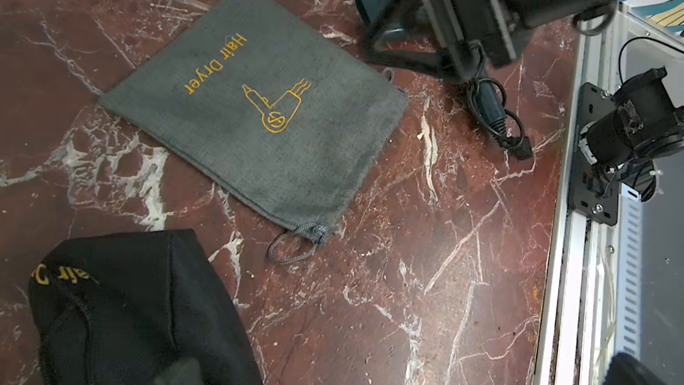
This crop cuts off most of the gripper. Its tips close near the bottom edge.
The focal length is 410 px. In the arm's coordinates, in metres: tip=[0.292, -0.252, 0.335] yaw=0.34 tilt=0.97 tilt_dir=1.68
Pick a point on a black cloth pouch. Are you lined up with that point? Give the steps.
Black cloth pouch: pixel (136, 332)
Where the gripper would land if lowered straight down: (289, 361)
Gap right in the image ≈ -0.109 m
Gap up in the image ≈ 0.016 m
Image right, in the arm's axes = (cos(yaw), sin(yaw)) = (cos(0.34), sin(0.34)) = (0.943, 0.333)
Image up, in the arm's axes = (-sin(yaw), cos(yaw)) = (-0.333, 0.943)
Move = gap right × image right + gap up × image up = -0.109 × (0.943, 0.333) + 0.016 × (-0.333, 0.943) = (-0.108, -0.021) m
New position = tip + move = (0.292, -0.252) + (-0.108, -0.021) = (0.184, -0.273) m
Length of the move = √((-0.108)² + (-0.021)²) = 0.110 m
Lined up (within 0.02 m)? 0.110 ≥ 0.02, so no
